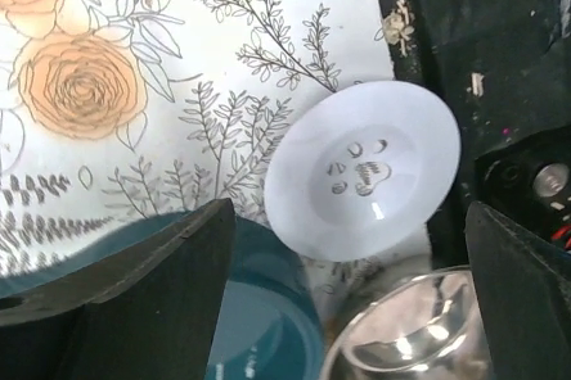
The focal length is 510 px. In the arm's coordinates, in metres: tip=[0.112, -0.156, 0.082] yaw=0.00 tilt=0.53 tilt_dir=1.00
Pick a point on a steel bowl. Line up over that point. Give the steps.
Steel bowl: pixel (407, 374)
Going straight down, the gripper lands at: (302, 128)
Error right in the image ≈ 0.053 m
Error up in the image ≈ -0.157 m
Image right, in the arm's axes = (cos(yaw), sin(yaw)) = (cos(0.00), sin(0.00)) = (1.000, 0.000)
Image up, in the arm's axes = (-sin(yaw), cos(yaw)) = (0.000, 1.000)
Move = error right · image right + error up · image up = 0.053 · (1.000, 0.000) + (-0.157) · (0.000, 1.000) = (0.053, -0.157) m
New position = tip + move = (0.112, -0.156) + (0.053, -0.157) = (0.165, -0.313) m
Distance to move = √(0.053² + (-0.157)²) = 0.166 m
Lined up before moving (within 0.02 m)? 0.166 ≥ 0.02, so no
